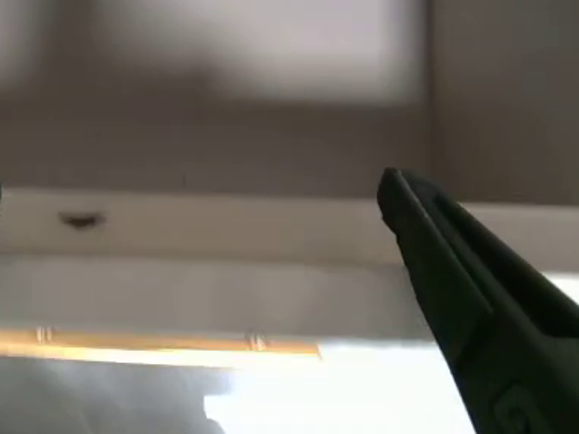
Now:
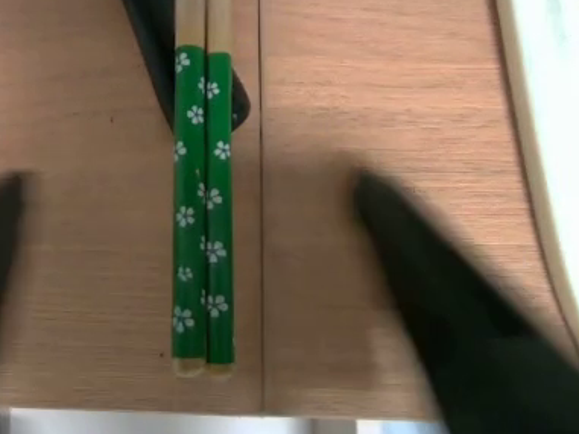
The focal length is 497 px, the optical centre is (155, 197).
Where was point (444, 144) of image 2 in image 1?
out of view
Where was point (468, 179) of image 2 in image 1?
out of view
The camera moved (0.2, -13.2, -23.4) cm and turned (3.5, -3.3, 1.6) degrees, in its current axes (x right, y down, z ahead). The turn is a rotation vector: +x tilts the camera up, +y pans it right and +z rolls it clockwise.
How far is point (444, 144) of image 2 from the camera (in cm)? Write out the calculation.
Match in image 1: out of view, so can't triangulate
Depth ≈ 13.9 cm
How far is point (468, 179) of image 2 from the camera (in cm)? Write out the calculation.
Match in image 1: out of view, so can't triangulate
Depth ≈ 13.8 cm
